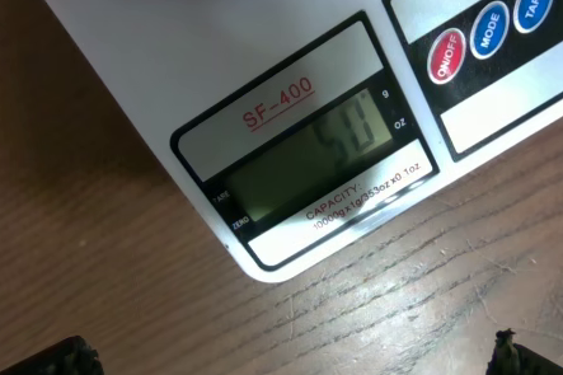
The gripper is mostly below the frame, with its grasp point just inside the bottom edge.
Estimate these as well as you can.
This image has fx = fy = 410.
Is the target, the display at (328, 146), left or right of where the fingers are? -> right
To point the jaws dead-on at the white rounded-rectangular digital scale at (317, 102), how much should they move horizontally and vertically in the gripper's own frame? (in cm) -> right by 0.7 cm / up by 5.0 cm
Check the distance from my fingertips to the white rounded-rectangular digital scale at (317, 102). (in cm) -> 7.6 cm
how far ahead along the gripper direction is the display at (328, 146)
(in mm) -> 56 mm
